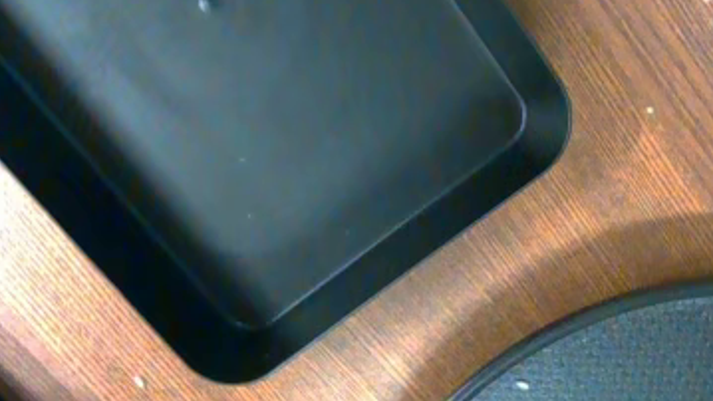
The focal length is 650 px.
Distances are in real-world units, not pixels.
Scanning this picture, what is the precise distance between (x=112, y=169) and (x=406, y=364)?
16.1 cm

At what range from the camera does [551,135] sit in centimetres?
27.5

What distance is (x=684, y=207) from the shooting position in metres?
0.291

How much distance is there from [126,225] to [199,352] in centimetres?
6.6

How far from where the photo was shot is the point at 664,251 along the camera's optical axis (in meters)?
0.294

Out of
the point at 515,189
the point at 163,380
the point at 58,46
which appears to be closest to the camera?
the point at 515,189

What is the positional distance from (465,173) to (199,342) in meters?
0.140

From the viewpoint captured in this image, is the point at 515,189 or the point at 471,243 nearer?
the point at 515,189

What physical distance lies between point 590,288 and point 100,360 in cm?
23.7

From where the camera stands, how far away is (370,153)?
0.295m

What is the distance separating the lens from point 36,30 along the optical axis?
0.970ft

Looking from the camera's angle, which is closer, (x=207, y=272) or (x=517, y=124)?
(x=517, y=124)

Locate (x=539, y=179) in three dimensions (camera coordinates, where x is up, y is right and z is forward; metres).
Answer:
(0.010, 0.085, 0.293)

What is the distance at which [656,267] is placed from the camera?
0.296 meters

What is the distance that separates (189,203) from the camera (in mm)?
303

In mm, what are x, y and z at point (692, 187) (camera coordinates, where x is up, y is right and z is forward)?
(6, 159, 289)

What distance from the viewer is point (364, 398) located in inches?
12.41

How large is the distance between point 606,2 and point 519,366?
17.4cm

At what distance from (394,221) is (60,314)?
0.161 meters

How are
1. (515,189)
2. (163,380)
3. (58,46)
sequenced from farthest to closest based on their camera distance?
1. (163,380)
2. (58,46)
3. (515,189)

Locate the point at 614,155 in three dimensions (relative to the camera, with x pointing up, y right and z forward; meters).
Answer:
(0.021, 0.120, 0.289)

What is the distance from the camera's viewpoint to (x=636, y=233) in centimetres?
29.4
